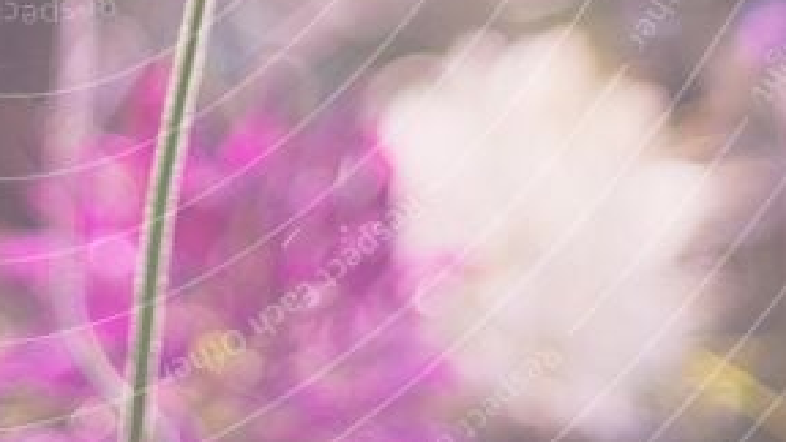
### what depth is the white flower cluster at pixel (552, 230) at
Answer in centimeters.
90.7 centimeters

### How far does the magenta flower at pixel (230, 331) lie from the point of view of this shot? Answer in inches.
35.5 inches

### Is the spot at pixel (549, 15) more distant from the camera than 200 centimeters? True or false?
false

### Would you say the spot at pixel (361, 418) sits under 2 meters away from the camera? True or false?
true

